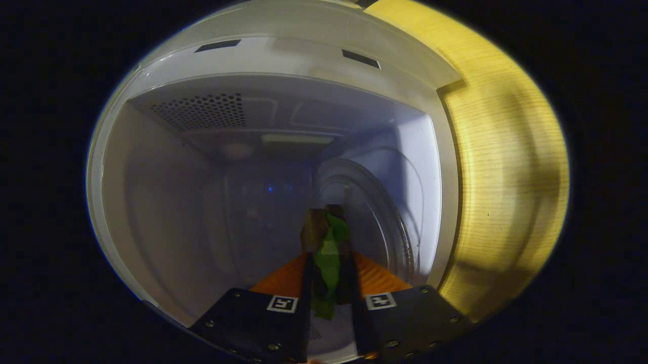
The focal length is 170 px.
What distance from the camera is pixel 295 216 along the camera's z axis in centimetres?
27.3

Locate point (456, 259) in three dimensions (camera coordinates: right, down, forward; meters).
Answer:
(0.131, 0.083, 0.116)

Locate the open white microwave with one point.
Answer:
(304, 56)

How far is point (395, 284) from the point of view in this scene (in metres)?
0.079

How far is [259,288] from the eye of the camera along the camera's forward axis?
0.252 feet

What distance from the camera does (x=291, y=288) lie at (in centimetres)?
8.2

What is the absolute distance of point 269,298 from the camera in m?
0.064

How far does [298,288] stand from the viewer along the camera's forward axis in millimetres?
82

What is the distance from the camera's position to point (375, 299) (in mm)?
64

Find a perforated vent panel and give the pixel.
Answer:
(202, 111)

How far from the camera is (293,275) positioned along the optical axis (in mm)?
100

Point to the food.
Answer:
[329, 238]
